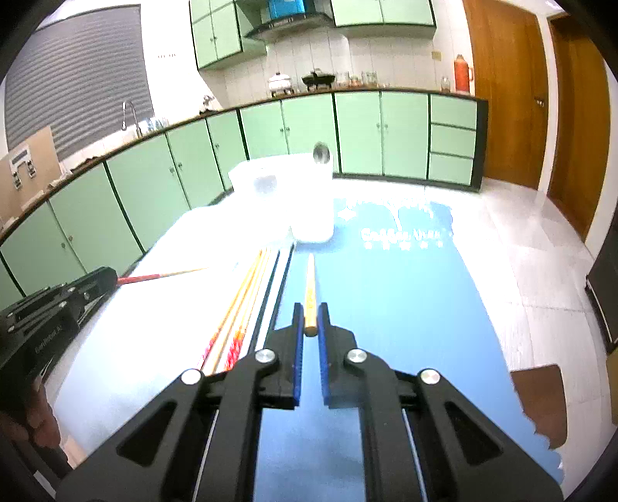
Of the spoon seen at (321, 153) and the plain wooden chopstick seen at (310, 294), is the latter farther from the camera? nope
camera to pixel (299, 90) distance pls around 205.4 centimetres
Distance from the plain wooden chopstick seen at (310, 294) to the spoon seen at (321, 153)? around 26.2 centimetres
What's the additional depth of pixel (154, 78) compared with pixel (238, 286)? around 108.4 centimetres
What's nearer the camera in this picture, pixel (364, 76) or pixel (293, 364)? pixel (293, 364)
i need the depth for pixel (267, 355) around 7.3 centimetres
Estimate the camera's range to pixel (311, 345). around 23.2 centimetres
